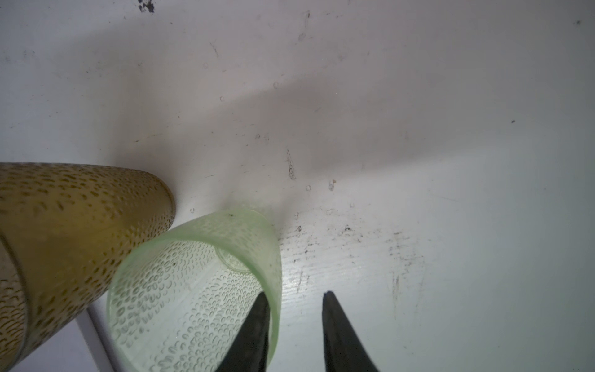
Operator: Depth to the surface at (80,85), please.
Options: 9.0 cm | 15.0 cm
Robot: 15.0 cm
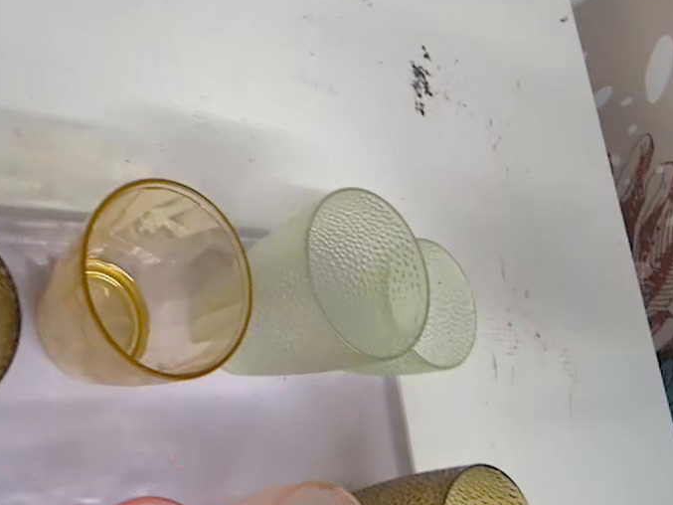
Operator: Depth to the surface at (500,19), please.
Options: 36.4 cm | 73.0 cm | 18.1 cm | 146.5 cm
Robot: 73.0 cm
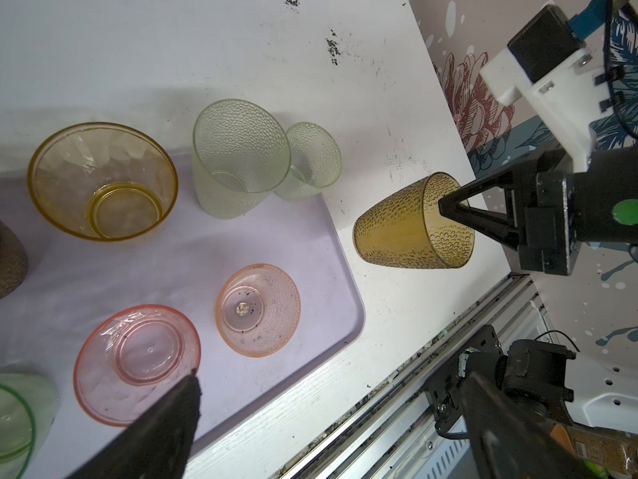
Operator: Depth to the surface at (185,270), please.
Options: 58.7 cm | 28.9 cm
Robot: 28.9 cm
